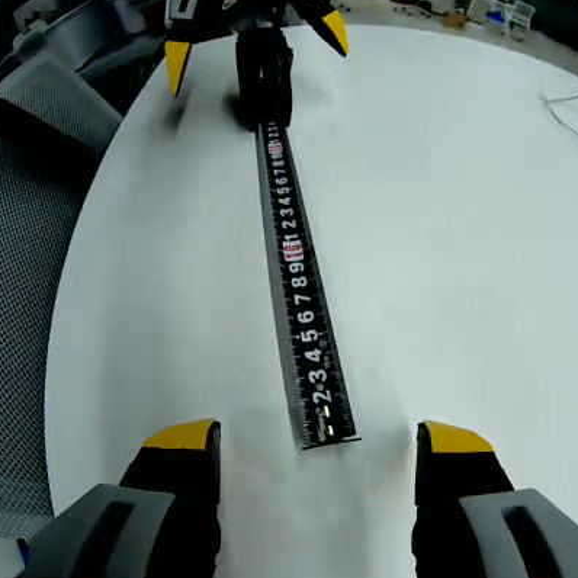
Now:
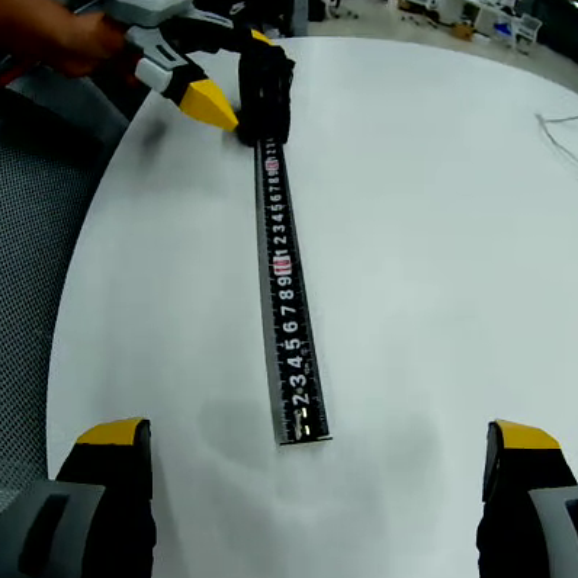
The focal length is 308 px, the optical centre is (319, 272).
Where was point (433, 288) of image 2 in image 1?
[456, 269]
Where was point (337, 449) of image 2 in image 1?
[365, 449]
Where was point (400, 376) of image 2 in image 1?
[428, 365]
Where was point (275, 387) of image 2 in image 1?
[292, 384]
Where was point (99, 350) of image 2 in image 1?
[97, 352]
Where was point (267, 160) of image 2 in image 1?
[270, 143]
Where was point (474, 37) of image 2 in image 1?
[467, 25]
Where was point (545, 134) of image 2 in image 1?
[550, 114]
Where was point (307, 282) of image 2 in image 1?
[321, 267]
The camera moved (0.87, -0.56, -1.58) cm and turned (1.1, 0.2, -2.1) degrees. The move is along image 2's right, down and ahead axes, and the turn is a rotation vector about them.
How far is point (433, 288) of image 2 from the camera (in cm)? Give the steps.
In image 1: (456, 269)
Lens distortion: too large to triangulate
Depth by eye ≈ 19.3 cm
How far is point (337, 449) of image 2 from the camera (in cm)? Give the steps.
In image 1: (365, 449)
Lens distortion: too large to triangulate
Depth by eye ≈ 14.3 cm
